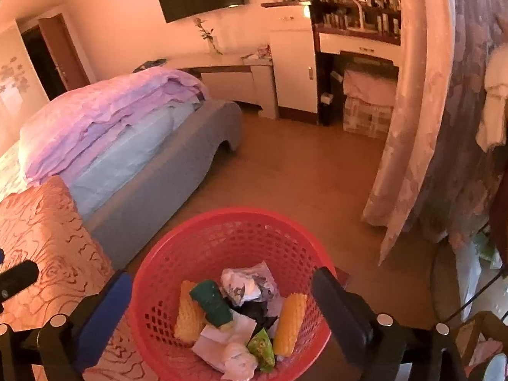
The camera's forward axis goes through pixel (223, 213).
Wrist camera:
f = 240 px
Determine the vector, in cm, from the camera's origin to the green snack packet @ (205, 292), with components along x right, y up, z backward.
(-1.8, -9.3, -25.4)
